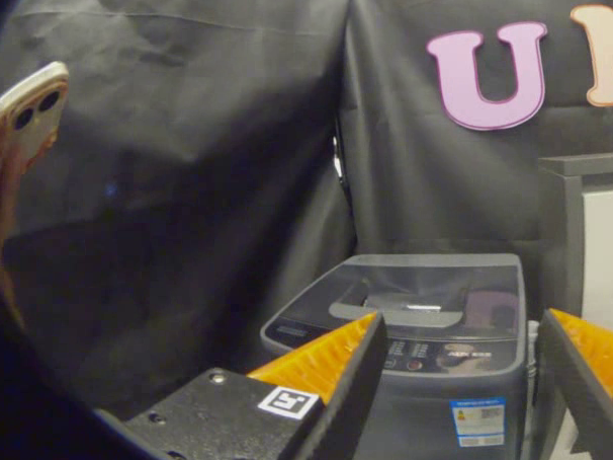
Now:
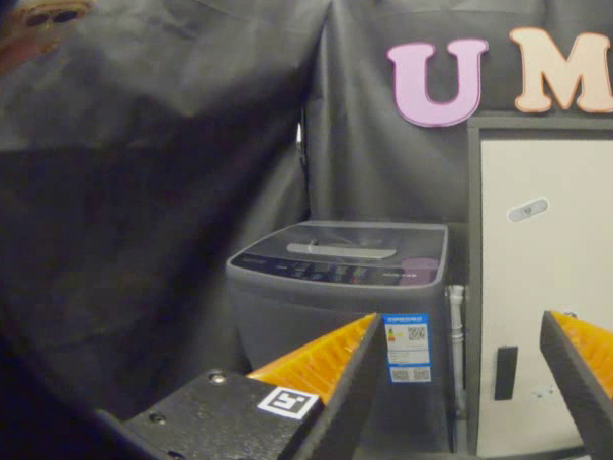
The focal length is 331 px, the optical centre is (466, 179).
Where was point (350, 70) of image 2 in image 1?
[385, 70]
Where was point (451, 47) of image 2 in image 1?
[502, 33]
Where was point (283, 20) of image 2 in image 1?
[296, 23]
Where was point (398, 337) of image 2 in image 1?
[469, 417]
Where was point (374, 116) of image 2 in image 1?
[421, 122]
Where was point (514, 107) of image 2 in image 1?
[586, 102]
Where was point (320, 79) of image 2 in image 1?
[350, 85]
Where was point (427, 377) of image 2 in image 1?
[500, 441]
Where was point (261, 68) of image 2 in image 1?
[275, 83]
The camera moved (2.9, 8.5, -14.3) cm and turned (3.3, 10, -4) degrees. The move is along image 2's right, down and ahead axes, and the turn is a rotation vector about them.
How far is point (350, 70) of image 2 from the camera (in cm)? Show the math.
In image 1: (385, 70)
Lens distortion: too large to triangulate
Estimated depth ≈ 91.8 cm
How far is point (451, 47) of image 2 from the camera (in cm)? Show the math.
In image 1: (502, 33)
Lens distortion: too large to triangulate
Estimated depth ≈ 91.3 cm
